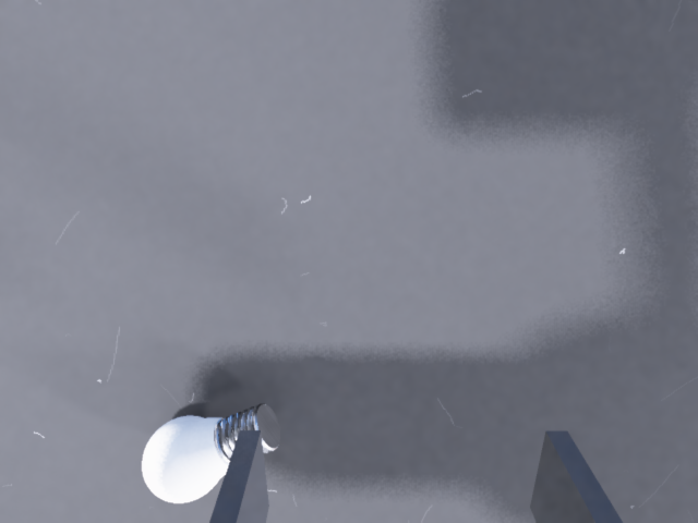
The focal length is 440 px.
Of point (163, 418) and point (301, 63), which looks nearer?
point (301, 63)

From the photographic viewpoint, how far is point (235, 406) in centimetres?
12.1

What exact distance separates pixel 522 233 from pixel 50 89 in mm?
105

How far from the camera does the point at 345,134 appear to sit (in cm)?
9.2

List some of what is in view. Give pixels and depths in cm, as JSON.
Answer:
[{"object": "bulb", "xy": [201, 451], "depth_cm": 10.6}]

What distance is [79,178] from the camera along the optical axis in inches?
3.84

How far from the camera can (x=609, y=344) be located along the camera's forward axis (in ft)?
0.361

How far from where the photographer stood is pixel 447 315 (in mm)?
108

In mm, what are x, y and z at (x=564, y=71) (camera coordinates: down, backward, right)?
(-38, -87, 42)

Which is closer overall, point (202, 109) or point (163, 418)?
point (202, 109)

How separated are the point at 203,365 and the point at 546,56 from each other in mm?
107

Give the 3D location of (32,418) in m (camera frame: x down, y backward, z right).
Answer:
(0.045, -0.124, -0.090)

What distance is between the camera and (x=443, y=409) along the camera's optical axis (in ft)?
0.391

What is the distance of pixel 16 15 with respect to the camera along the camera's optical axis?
86mm

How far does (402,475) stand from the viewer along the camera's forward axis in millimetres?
129

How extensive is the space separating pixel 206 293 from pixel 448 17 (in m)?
0.080

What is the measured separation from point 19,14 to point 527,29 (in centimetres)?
9.8

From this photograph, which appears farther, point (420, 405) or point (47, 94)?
point (420, 405)
